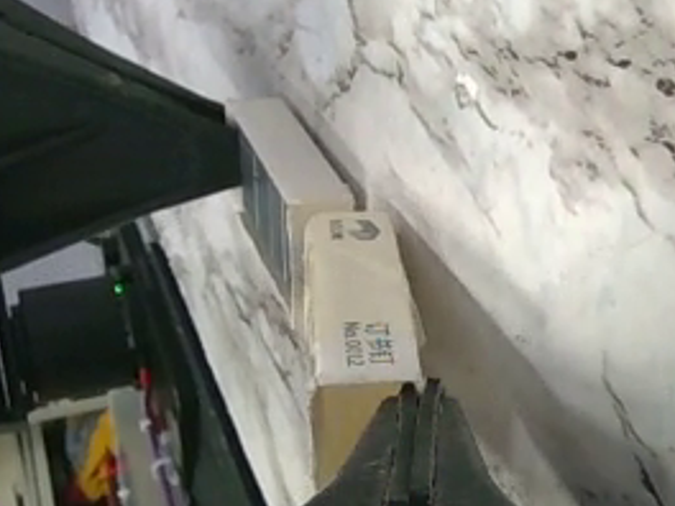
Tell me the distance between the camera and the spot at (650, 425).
Somewhere near 118 mm.
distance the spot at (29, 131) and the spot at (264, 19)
About 62 mm apart.
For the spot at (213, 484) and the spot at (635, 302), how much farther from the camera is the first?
343 mm behind.
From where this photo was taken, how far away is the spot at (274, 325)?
Estimated at 299 mm.
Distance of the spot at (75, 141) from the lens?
237 mm, roughly.
